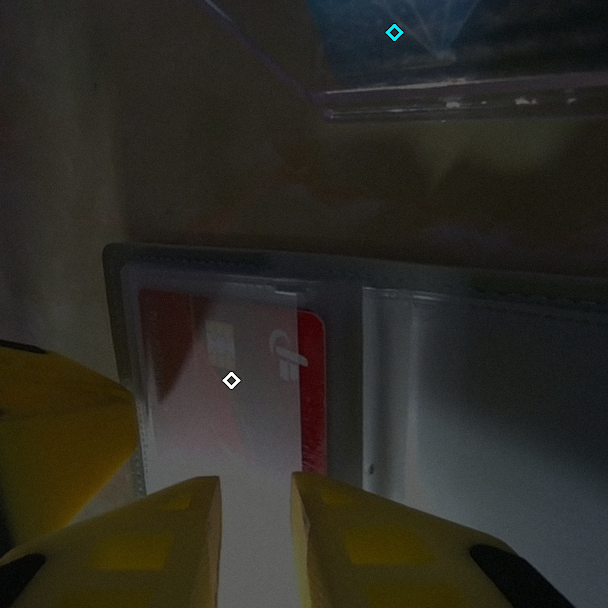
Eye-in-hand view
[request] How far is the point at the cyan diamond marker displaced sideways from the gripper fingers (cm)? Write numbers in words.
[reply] right two centimetres
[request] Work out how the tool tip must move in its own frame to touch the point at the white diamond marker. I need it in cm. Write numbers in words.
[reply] left one centimetre / up one centimetre / forward three centimetres
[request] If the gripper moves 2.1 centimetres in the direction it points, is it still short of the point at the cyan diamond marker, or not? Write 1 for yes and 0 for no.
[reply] 0
